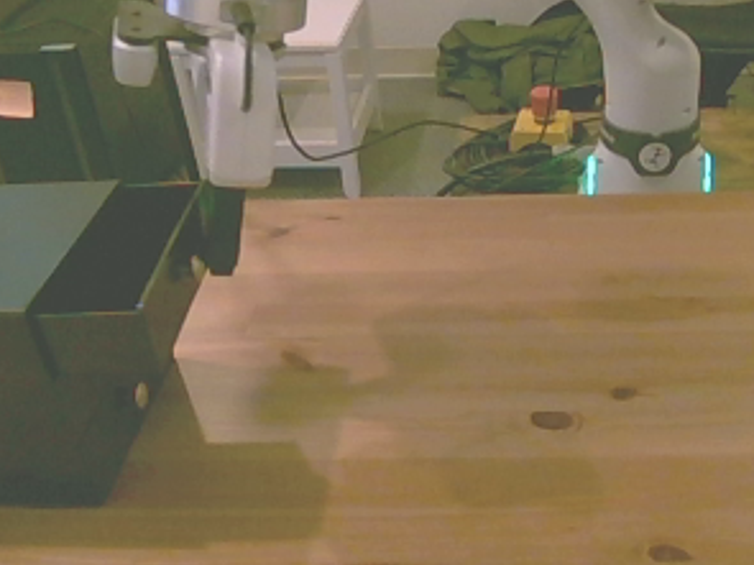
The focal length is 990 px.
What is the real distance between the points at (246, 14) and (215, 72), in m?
0.04
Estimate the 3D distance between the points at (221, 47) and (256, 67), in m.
0.02
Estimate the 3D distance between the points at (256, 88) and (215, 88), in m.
0.02
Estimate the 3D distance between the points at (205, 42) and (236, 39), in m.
0.04
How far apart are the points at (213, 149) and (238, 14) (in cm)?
8.0
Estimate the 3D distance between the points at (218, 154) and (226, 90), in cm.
3.6
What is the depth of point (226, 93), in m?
0.55
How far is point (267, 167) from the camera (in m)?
0.57
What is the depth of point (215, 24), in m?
0.58
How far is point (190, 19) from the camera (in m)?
0.58
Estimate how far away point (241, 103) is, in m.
0.55
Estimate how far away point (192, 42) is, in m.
0.60
